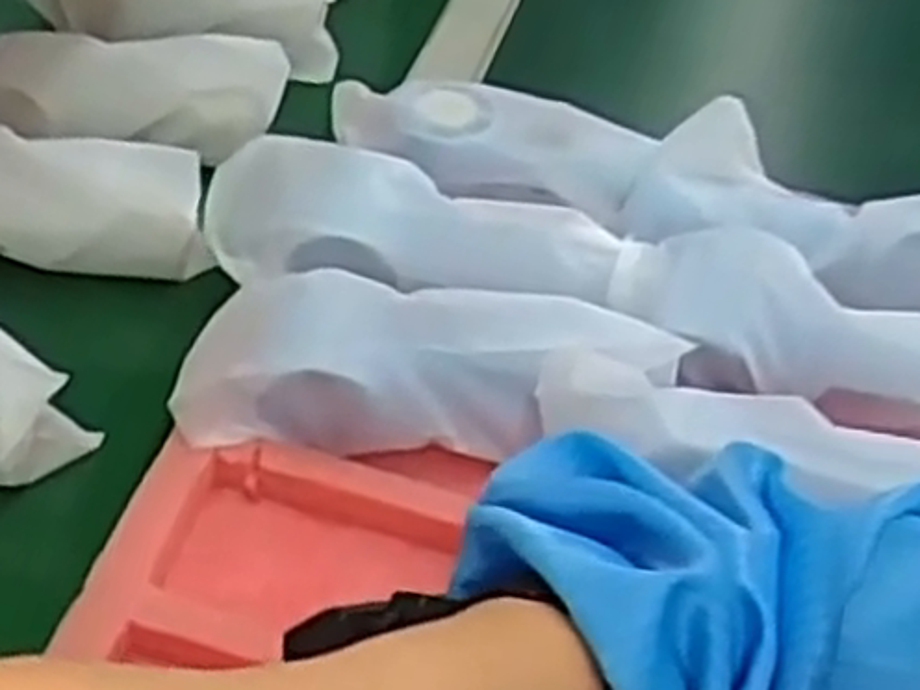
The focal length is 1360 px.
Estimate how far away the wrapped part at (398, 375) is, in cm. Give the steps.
Opposite edges: (188, 352), (673, 378)
Physical span ≈ 19.8 cm
Span in pixels = √((673 − 188)² + (378 − 352)²) = 486 px
Distance from the camera = focal length × physical span / span in pixels = 1360 × 19.8 / 486 = 55.4 cm
